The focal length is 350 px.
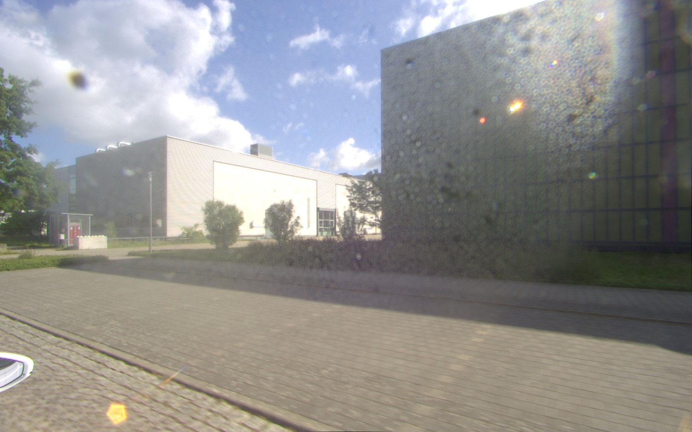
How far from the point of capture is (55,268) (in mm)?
12849

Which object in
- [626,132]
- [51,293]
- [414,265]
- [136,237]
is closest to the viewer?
[51,293]

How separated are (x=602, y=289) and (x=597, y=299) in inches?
53.4

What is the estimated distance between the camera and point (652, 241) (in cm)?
1283

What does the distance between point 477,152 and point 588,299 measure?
1067 centimetres

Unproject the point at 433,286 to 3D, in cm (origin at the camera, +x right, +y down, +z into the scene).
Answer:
(199, 140, 811)

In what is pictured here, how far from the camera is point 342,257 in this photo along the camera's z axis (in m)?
11.5

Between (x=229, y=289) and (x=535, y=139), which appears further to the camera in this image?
(x=535, y=139)

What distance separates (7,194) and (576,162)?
2971 centimetres

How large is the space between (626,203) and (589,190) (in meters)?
1.25

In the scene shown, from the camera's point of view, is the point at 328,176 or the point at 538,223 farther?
the point at 328,176

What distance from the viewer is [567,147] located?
46.9 feet

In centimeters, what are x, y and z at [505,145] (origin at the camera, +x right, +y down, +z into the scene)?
(696, -324, 1548)

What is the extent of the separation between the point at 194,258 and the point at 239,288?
8.34 meters

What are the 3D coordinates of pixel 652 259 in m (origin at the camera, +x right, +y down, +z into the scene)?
(9.84, 1.13, 11.39)

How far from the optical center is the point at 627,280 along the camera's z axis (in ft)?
26.4

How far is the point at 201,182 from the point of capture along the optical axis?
3213 cm

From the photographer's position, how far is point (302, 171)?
44293 mm

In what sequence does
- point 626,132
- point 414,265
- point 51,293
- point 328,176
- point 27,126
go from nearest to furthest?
point 51,293 → point 414,265 → point 626,132 → point 27,126 → point 328,176

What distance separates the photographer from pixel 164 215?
29673 millimetres

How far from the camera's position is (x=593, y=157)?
13833 mm

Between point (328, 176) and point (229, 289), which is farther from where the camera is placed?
point (328, 176)

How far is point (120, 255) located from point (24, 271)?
6578 mm
